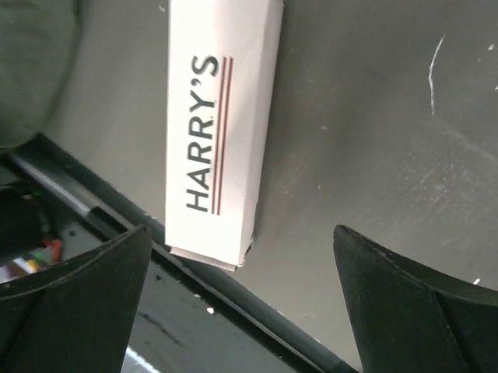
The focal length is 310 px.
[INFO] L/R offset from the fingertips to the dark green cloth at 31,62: left 162 mm
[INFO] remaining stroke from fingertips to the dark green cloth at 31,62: 143 mm
